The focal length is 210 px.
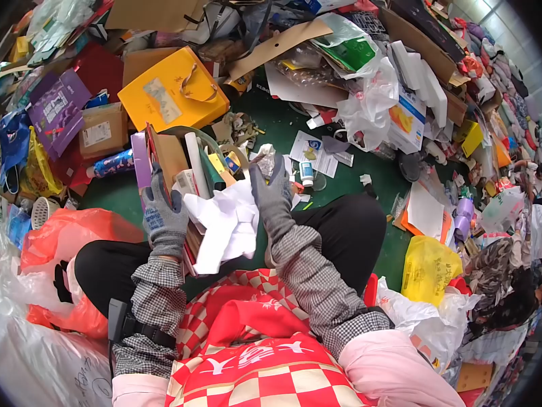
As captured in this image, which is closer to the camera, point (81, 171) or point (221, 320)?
point (221, 320)

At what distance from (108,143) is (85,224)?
1.439 feet

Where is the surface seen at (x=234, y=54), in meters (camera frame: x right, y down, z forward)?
(-0.165, -0.692, 0.777)

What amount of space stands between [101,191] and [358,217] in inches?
38.16

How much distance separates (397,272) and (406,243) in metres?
0.158

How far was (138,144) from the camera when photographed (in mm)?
384

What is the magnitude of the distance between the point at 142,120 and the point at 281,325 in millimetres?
769

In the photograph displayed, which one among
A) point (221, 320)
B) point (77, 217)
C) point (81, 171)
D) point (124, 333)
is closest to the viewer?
point (124, 333)

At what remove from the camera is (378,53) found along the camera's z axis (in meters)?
0.595

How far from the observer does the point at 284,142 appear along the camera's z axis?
2.812ft

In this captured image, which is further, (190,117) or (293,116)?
(293,116)

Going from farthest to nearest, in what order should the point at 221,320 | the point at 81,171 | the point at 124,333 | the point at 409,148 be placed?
the point at 409,148, the point at 81,171, the point at 221,320, the point at 124,333

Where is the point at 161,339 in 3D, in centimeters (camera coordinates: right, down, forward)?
(-16.7, 20.8, 23.6)

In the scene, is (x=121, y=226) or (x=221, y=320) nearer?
(x=221, y=320)

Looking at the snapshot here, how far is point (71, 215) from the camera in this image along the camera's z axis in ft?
1.165

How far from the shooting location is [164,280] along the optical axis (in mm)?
270

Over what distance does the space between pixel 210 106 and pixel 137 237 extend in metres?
0.526

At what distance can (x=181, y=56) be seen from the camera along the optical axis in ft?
2.038

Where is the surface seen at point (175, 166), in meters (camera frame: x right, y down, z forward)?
(-0.228, -0.090, 0.459)

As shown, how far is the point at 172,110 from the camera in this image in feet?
2.129

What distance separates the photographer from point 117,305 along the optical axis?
21.8 centimetres

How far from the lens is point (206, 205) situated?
39.2 cm

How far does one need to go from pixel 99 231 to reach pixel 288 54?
0.893m
